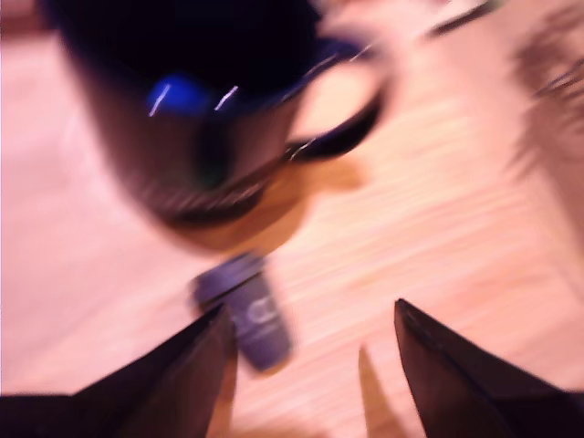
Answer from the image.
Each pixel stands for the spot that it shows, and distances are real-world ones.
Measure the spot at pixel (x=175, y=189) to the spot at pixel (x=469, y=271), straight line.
About 15.7 cm

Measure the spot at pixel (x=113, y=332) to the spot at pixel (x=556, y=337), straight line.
About 21.8 cm

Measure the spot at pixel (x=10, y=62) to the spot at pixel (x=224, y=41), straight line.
About 11.2 cm

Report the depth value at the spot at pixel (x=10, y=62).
About 19.7 cm

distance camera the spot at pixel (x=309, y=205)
About 21.0 cm

